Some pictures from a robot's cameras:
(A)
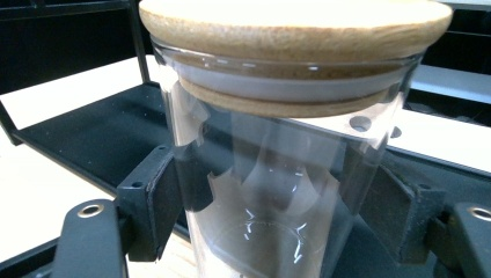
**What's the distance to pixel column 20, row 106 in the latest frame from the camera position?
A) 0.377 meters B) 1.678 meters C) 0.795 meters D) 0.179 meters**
A

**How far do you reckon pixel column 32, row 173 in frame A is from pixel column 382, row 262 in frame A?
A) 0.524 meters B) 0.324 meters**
B

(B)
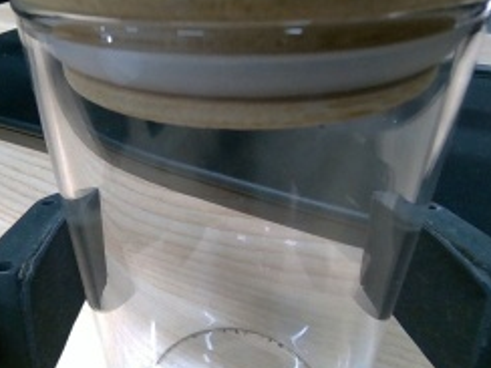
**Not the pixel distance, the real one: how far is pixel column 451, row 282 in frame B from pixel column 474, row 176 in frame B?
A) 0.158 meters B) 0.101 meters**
A

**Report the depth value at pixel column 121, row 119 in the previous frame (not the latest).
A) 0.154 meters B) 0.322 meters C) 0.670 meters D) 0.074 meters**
B

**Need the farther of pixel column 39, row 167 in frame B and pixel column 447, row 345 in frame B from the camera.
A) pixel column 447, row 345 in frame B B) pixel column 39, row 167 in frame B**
B

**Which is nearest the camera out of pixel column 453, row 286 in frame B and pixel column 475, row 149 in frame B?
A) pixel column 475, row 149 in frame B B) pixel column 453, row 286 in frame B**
B

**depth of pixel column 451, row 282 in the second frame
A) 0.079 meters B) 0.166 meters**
A

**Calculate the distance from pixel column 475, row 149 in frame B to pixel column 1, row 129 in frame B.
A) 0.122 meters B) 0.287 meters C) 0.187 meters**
B

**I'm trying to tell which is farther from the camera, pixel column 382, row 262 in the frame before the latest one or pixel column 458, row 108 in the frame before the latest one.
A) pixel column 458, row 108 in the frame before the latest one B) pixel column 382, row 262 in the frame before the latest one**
A

